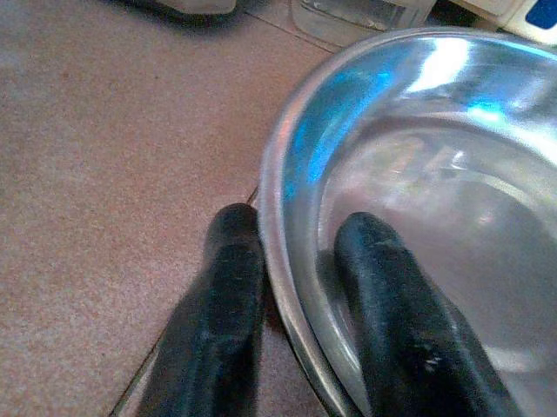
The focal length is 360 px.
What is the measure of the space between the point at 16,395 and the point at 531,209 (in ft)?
0.612

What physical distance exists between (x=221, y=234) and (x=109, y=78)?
0.320ft

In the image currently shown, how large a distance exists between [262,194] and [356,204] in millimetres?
49

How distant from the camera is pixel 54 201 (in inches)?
4.22

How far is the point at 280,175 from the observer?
94 millimetres

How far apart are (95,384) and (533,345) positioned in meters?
0.129

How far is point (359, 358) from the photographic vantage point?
0.228ft

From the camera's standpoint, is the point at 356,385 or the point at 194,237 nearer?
the point at 356,385

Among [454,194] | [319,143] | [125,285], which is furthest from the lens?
[454,194]

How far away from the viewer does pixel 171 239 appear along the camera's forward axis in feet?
0.359

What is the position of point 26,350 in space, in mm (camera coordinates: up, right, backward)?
(-34, -62, -84)

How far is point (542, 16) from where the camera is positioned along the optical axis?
219 mm

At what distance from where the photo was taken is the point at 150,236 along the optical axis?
0.108 m

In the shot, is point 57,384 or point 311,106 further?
point 311,106

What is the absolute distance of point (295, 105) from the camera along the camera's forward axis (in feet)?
0.355

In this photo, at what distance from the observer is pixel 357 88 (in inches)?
5.17

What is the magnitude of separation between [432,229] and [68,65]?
0.523ft

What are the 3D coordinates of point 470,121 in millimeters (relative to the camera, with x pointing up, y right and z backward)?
(40, 85, -159)

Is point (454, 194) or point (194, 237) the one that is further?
point (454, 194)

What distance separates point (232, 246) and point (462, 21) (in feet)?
0.842

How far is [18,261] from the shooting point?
0.311 feet

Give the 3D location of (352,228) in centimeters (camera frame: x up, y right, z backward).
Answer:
(-0.5, 1.7, -8.9)

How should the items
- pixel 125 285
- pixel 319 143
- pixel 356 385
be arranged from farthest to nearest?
pixel 319 143 → pixel 125 285 → pixel 356 385
